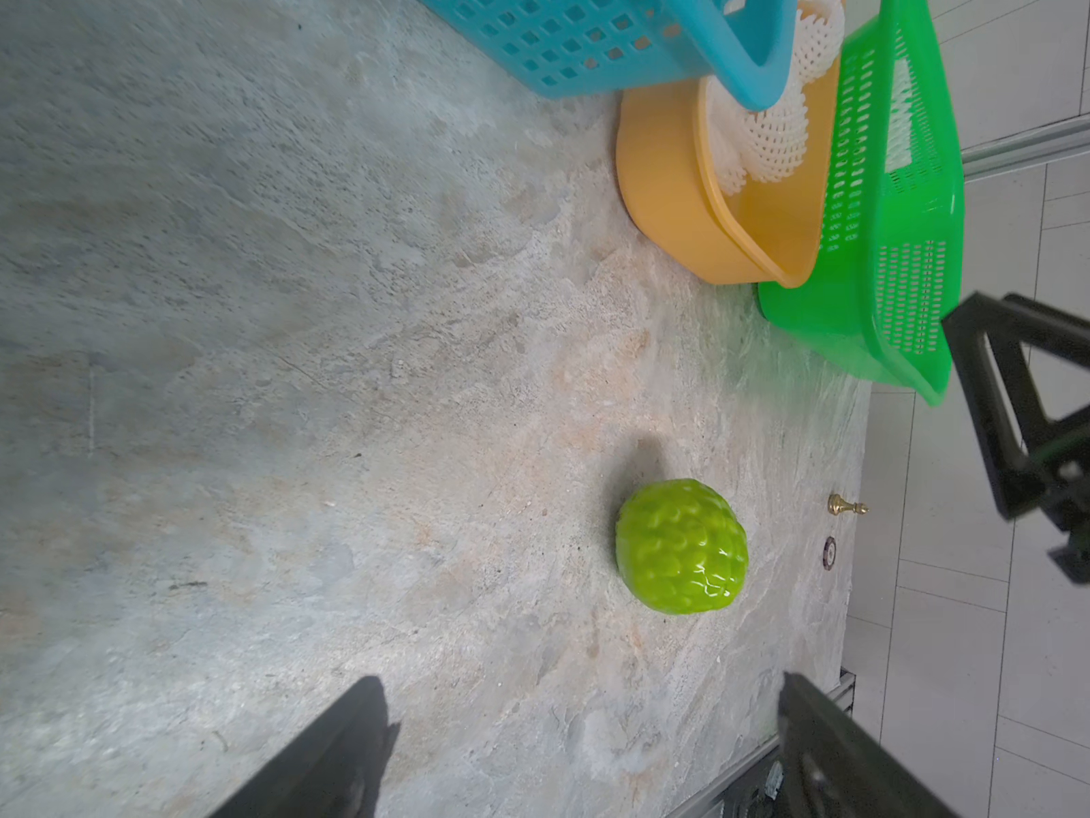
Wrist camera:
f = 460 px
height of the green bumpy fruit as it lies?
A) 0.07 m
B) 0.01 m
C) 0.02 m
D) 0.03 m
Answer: A
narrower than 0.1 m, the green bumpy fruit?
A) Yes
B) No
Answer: A
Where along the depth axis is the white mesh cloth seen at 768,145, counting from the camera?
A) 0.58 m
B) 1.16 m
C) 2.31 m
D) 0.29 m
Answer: D
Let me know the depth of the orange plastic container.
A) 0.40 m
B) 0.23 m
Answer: B
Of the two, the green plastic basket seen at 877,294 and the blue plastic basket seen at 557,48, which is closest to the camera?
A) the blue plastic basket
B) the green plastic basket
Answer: A
